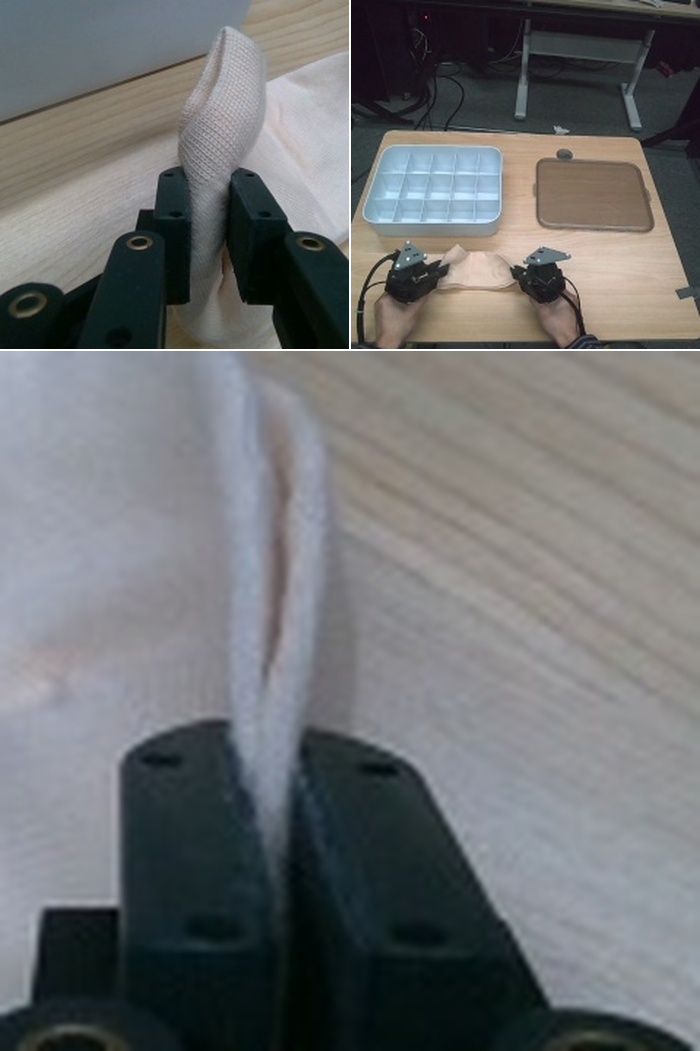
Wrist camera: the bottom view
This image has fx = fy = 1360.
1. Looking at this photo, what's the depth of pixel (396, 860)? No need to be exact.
8 centimeters
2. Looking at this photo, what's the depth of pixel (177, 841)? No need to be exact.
8 centimeters
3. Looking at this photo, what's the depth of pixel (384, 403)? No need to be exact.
17 centimeters
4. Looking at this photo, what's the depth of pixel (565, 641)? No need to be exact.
15 centimeters
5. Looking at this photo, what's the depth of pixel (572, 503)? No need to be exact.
16 centimeters
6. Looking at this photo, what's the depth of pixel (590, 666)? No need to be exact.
15 centimeters
